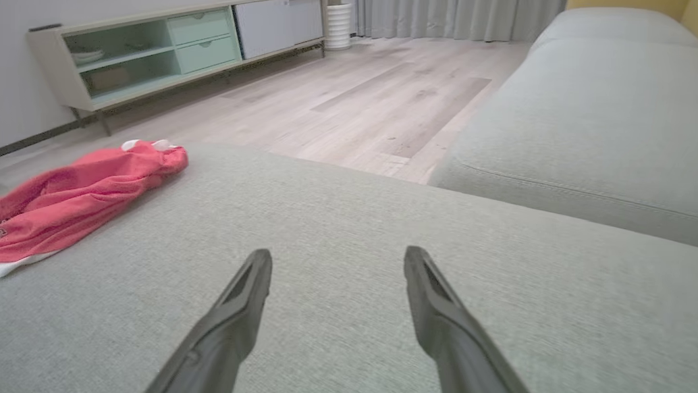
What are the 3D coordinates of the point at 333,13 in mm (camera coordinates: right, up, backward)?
(-137, 1589, -3070)

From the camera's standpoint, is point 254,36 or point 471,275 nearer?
point 471,275

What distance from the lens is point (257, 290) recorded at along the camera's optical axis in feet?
0.288

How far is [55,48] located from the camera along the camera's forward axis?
4.876 ft

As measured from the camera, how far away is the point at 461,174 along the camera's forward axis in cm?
52.5

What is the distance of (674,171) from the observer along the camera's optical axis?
432 mm

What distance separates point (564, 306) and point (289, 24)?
108.44 inches

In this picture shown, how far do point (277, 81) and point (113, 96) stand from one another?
1042 millimetres

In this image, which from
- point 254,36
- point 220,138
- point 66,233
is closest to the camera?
point 66,233

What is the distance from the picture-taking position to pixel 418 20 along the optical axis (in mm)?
3510

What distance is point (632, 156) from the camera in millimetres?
463

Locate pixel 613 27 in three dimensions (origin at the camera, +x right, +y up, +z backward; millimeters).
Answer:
(1035, 662, -1382)

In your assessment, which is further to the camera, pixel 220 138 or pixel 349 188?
pixel 220 138

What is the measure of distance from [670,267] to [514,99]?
1.630ft

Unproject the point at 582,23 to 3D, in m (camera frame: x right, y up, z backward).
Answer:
(0.979, 0.723, -1.488)

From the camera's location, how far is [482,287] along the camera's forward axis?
0.241 meters

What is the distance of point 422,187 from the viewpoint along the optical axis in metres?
0.405

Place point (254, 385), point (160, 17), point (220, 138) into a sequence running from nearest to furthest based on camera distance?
point (254, 385) → point (220, 138) → point (160, 17)

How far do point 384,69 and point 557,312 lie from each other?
2.504 metres

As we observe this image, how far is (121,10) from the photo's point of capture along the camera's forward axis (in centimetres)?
191.6

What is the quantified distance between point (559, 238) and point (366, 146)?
1138 mm

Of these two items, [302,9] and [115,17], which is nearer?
[115,17]

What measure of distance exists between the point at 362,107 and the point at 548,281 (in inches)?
65.10
